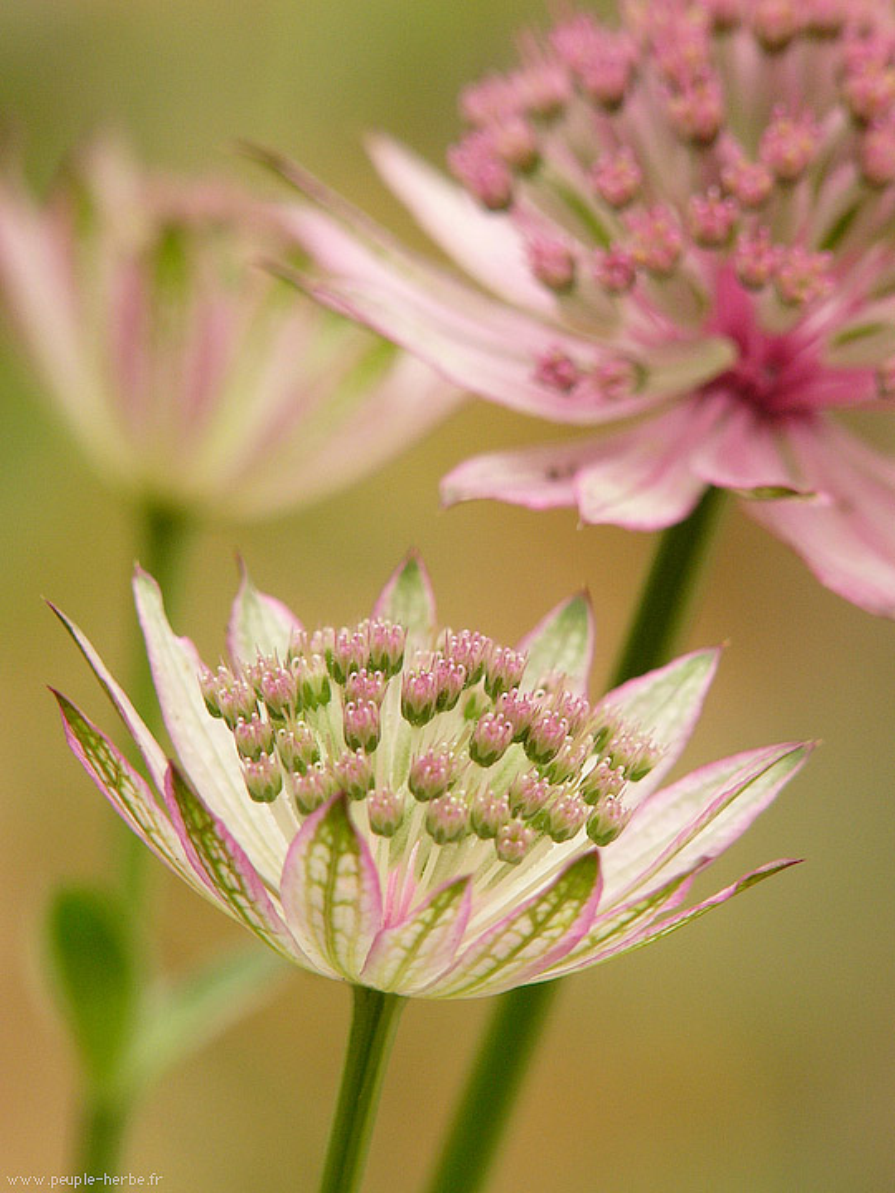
how wide the pink petal near x=449, y=323 is? Measure in metres. Answer in JSON. -> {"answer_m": 0.004}
Say the depth of the green leaf near x=93, y=978. Measure in metres. Answer in JSON. -> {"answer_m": 0.109}
Along its longest axis, how long is the cluster of flower buds near x=440, y=733? Measure in metres. Answer in JSON. -> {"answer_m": 0.016}
Depth-wise, which is further back, the pink petal near x=449, y=323 or the cluster of flower buds near x=440, y=733? Answer in JSON. -> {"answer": "pink petal"}
how far away is the pink petal near x=449, y=323 from the cluster of flower buds near x=440, y=733
Measure in metres. Answer in JSON. -> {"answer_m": 0.031}
